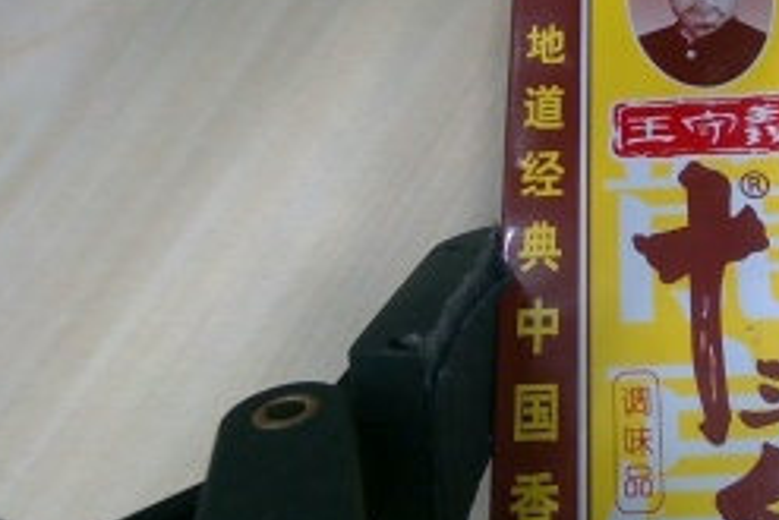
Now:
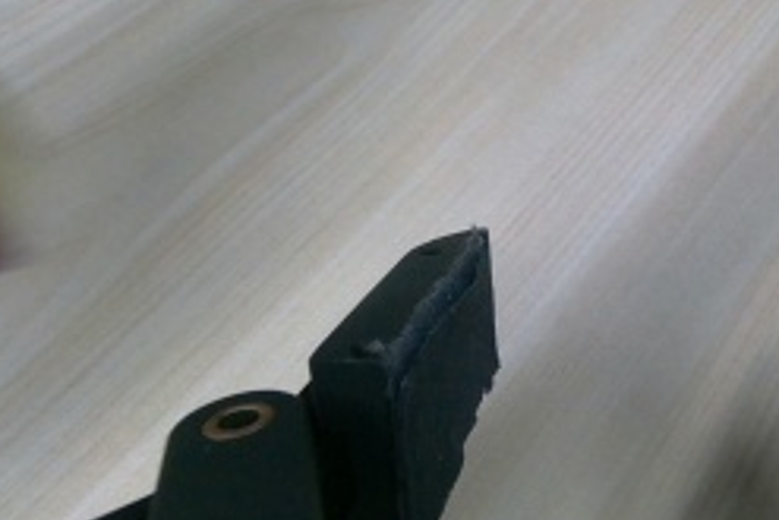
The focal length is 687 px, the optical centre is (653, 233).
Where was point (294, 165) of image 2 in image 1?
out of view
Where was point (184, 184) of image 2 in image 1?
out of view
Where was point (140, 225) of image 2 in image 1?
out of view
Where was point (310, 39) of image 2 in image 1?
out of view
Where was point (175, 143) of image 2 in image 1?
out of view
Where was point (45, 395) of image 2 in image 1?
out of view
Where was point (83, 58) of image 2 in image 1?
out of view
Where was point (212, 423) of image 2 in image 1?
on the gripper
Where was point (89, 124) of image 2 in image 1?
out of view
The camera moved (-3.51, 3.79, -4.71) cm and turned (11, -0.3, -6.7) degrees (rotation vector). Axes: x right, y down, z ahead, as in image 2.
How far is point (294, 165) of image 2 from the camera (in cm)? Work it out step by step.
Match in image 1: out of view, so can't triangulate
Estimated depth ≈ 16.4 cm
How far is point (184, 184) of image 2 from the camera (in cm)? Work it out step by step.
Match in image 1: out of view, so can't triangulate
Estimated depth ≈ 16.1 cm
